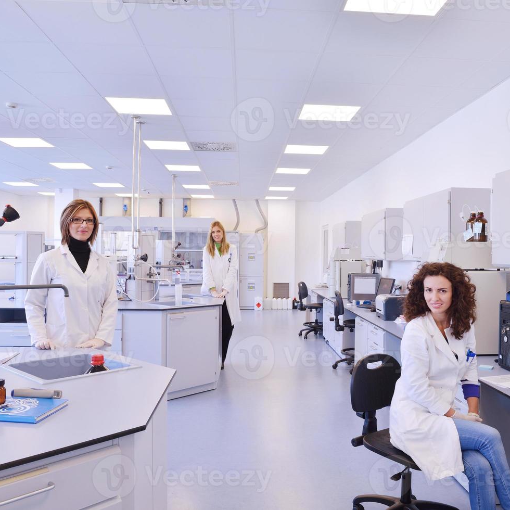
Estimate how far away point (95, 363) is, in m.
1.78
